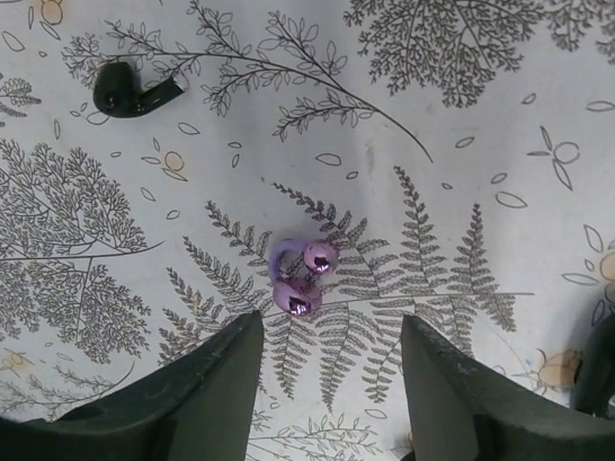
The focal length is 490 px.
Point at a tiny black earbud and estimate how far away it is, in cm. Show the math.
Position in the image: (121, 102)
Endpoints: (94, 82), (163, 104)
Span in pixels = √((163 - 94)² + (104 - 82)²) = 72 px
True span ≈ 2.3 cm
Depth = focal length · true span / span in pixels = 490 · 2.3 / 72 = 15.7 cm
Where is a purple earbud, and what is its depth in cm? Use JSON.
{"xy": [296, 293], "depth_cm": 18.0}
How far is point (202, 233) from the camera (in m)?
0.187
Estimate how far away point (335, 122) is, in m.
0.155
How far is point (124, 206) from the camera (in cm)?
19.1
